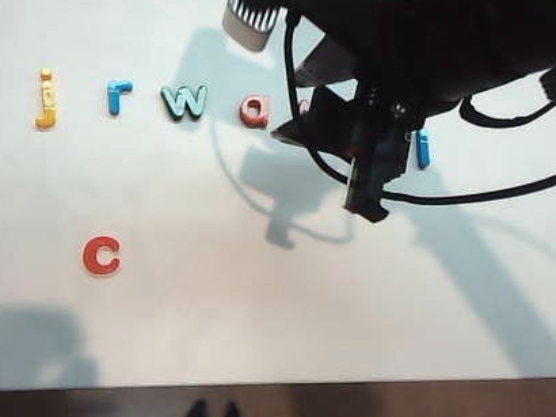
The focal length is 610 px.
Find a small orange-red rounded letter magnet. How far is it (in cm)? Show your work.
Location: (98, 243)
Edge pixels: (101, 237), (101, 275)
Span in pixels = 275 - 237 = 38 px
Real span: about 2.4 cm
Depth = focal length * real span / span in pixels = 610 * 2.4 / 38 = 38.5 cm
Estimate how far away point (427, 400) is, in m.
1.068
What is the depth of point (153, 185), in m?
0.421
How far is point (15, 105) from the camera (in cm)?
41.5
